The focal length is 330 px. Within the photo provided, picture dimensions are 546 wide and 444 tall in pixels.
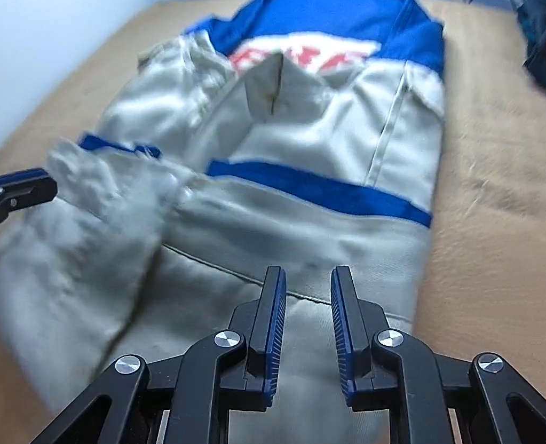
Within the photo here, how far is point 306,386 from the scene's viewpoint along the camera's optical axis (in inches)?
4.92

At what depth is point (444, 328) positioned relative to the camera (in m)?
0.147

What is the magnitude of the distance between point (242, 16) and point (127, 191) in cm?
31.5

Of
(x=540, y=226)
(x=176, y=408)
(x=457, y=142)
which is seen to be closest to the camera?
(x=176, y=408)

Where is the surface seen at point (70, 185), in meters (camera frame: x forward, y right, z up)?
(0.210, -0.151, 0.023)

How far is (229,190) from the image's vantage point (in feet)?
0.569

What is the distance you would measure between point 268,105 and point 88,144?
156 millimetres

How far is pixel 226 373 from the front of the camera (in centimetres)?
7.4

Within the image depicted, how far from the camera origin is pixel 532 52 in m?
0.237

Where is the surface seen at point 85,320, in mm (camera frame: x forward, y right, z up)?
(156, -105, -56)

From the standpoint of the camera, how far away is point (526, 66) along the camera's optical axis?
0.813 feet

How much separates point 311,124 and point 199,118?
8.8 centimetres

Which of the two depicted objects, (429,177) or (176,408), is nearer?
(176,408)

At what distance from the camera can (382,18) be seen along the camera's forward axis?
323 millimetres

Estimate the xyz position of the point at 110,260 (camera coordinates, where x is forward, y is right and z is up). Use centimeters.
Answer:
(16.6, -9.0, -2.3)

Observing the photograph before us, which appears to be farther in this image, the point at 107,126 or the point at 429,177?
the point at 107,126

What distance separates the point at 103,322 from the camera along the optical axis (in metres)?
0.154

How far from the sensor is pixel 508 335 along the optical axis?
13.4 centimetres

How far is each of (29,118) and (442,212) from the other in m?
0.541

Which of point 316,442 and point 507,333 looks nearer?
point 316,442

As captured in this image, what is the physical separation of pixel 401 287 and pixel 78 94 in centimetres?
45.9

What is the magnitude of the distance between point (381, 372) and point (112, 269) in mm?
146

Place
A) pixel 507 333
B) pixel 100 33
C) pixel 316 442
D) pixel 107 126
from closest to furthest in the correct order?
1. pixel 316 442
2. pixel 507 333
3. pixel 107 126
4. pixel 100 33
